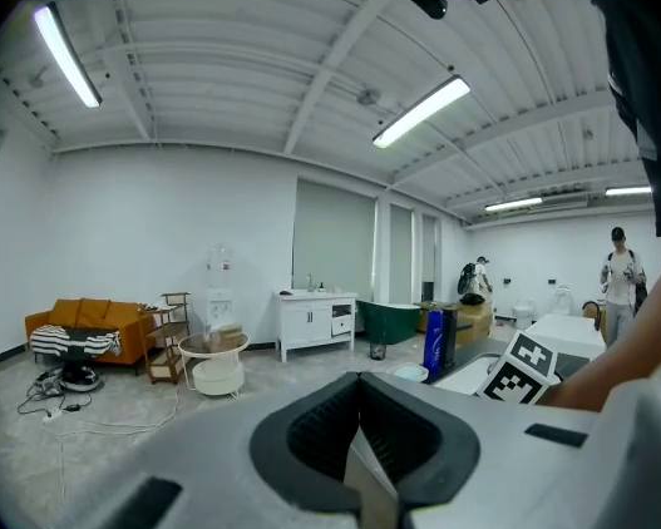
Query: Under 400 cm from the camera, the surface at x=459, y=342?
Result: yes
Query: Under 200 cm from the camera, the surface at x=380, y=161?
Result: no
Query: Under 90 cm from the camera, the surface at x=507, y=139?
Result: no
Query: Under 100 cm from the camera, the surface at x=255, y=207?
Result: no
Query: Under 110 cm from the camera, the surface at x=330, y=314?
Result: no
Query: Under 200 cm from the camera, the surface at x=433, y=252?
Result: no
